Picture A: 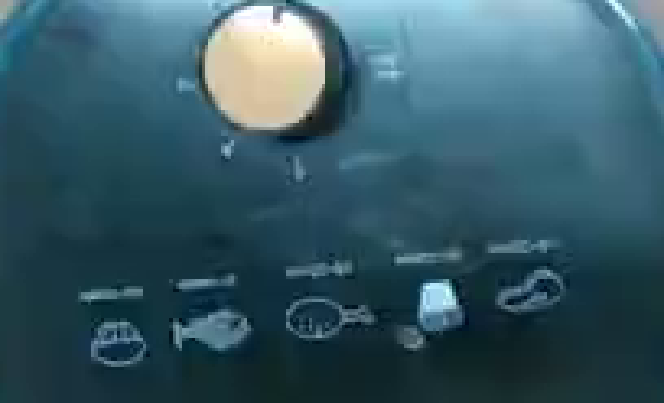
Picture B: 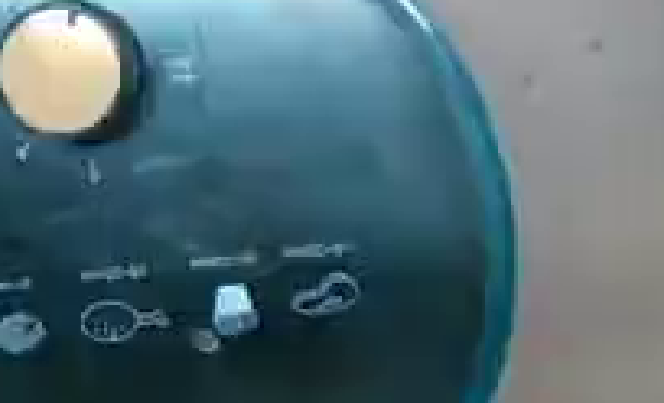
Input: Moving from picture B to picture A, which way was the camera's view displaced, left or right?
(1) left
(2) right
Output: (1) left
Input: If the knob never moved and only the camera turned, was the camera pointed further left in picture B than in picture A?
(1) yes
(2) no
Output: (2) no
